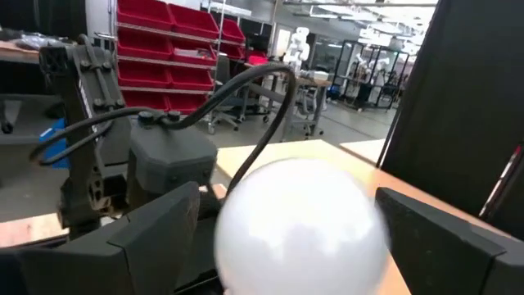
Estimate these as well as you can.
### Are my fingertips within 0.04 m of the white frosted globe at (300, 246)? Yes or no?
Yes

